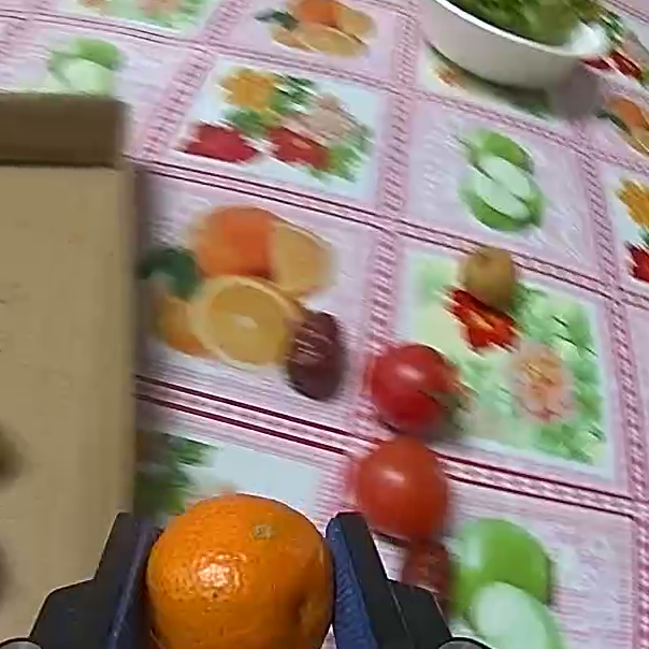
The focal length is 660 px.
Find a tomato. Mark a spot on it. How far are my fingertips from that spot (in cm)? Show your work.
Where the fingertips would meet: at (237, 534), depth ~ 13.1 cm
Tomato: at (399, 488), depth ~ 20.1 cm
Ahead = object depth - fingertip depth = 20.1 - 13.1 = 7.0 cm
Right of the fingertips ~ 5.0 cm
Down from the fingertips ~ 0.5 cm
Distance = sqrt(ahead**2 + right**2 + down**2) = sqrt(7.0**2 + 5.0**2 + 0.5**2) = 8.6 cm
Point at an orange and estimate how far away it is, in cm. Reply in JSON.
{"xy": [238, 575], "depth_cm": 9.9}
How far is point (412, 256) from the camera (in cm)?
29.6
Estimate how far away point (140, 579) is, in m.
0.104
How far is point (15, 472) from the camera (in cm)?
20.8
